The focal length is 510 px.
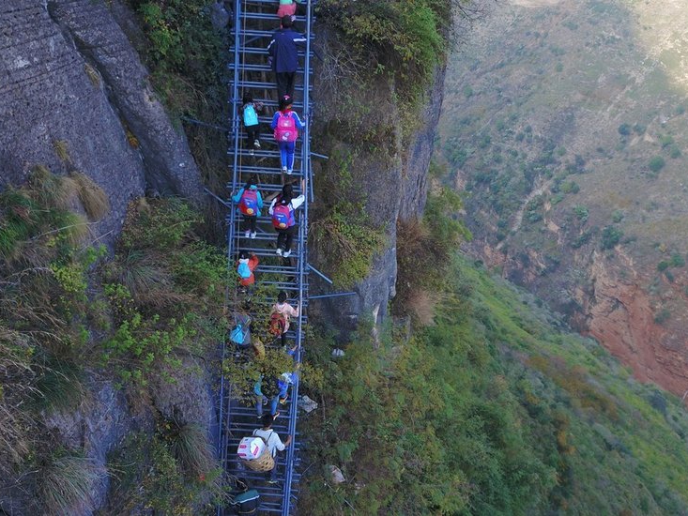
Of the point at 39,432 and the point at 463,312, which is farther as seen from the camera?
the point at 463,312

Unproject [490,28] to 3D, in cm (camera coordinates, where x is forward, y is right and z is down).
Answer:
(5884, 1661, -2617)

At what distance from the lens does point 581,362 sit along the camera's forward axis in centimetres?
2665

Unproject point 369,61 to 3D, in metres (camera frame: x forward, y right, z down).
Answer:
(7.61, 0.37, -2.93)

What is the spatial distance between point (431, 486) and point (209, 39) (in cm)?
767

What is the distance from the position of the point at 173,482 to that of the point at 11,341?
231cm

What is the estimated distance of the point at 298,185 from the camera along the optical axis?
24.6 feet

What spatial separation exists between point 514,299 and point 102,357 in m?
31.8

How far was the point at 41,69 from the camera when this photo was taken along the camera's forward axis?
16.1ft

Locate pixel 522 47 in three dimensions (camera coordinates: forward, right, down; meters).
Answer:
(56.29, 19.31, -22.91)

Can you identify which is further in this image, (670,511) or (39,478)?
(670,511)

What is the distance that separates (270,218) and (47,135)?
116 inches

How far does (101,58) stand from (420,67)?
4.78m

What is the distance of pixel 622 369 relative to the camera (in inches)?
1282

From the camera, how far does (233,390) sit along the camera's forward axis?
6.52 meters

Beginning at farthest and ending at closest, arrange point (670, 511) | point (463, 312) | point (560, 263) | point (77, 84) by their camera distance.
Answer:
point (560, 263) > point (670, 511) > point (463, 312) > point (77, 84)

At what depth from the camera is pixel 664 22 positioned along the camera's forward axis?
2087 inches

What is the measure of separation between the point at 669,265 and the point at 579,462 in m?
29.4

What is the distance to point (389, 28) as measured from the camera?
746 centimetres

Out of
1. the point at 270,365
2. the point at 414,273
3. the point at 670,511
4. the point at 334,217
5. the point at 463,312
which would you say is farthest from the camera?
the point at 670,511

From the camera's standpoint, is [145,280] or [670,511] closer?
[145,280]

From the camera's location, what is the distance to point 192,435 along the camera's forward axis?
5569 millimetres

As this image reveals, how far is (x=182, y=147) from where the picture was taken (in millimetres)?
6571
